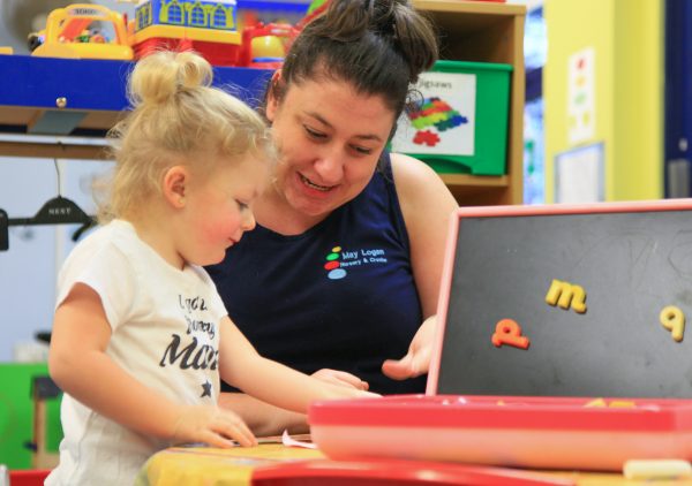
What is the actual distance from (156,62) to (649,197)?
3.34 meters

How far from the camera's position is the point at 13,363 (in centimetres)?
445

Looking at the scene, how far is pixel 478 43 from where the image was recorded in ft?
7.63

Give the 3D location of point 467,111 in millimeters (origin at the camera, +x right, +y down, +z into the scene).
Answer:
(247, -268, 2236)

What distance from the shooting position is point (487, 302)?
1062 mm

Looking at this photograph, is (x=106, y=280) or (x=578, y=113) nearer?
(x=106, y=280)

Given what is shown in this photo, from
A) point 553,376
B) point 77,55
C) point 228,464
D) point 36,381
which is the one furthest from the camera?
point 36,381

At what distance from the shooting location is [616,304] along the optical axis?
3.31 feet

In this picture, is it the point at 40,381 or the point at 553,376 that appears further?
the point at 40,381

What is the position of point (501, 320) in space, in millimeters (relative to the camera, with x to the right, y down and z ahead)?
(147, 74, 1046)

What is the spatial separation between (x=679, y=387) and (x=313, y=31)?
0.73m

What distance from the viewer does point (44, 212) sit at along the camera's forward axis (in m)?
2.10

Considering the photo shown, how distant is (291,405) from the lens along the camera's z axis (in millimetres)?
1172

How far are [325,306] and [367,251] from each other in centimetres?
10

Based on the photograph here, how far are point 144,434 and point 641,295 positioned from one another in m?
0.48

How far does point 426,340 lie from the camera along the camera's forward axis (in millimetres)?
1237

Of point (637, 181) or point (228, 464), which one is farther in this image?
point (637, 181)

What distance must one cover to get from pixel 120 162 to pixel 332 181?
294 millimetres

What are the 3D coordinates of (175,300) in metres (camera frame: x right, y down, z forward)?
(-0.17, 0.06, 1.11)

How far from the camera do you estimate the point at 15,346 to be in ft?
15.6

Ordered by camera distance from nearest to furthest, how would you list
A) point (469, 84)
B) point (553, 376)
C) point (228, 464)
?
point (228, 464) → point (553, 376) → point (469, 84)

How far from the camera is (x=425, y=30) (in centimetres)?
147

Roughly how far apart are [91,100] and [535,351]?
100cm
